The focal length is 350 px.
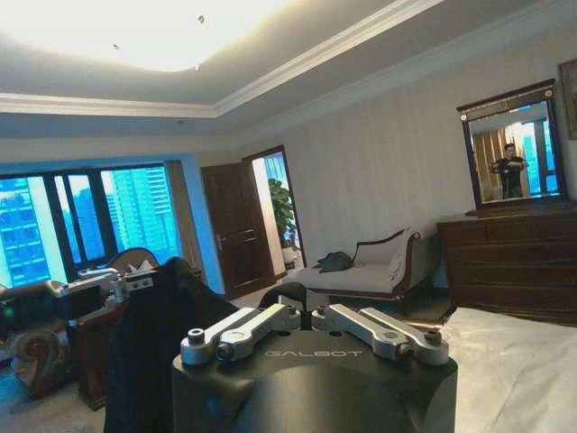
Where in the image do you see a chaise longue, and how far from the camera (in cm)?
(361,275), 375.7 cm

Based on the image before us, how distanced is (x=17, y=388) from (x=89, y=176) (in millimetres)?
2619

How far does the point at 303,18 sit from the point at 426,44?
53.92 inches

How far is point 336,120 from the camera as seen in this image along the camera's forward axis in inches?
168.20

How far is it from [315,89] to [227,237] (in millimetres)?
2502

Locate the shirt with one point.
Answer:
(158, 342)

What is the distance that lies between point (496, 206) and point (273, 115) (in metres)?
2.892

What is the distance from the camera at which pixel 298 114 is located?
4.664m

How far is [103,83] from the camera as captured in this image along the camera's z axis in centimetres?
292.0

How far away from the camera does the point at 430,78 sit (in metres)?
3.432

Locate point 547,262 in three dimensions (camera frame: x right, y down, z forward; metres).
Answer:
(1.992, 0.313, 2.643)

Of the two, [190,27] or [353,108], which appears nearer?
[190,27]

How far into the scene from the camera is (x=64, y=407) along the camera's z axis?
281.6cm

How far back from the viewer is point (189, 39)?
73.05 inches

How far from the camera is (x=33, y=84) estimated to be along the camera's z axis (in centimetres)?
268.3

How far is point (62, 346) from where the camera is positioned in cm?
325.7

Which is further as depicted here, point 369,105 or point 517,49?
point 369,105

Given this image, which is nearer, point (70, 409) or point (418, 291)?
point (70, 409)

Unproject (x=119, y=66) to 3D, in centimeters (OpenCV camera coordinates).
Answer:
(-125.3, -117.6, 266.3)
